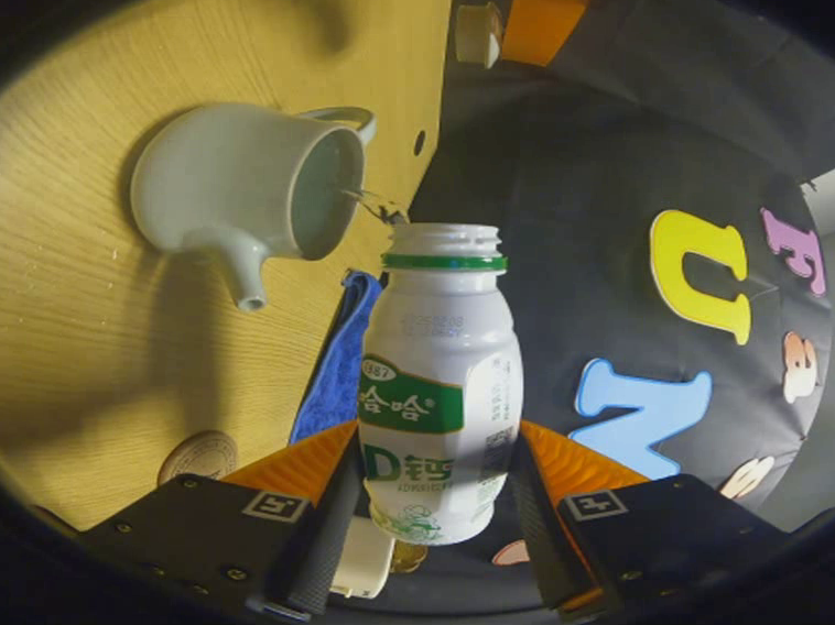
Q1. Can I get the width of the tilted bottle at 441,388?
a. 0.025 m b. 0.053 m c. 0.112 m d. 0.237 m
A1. b.

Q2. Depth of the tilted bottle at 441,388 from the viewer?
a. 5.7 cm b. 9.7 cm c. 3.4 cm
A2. b.

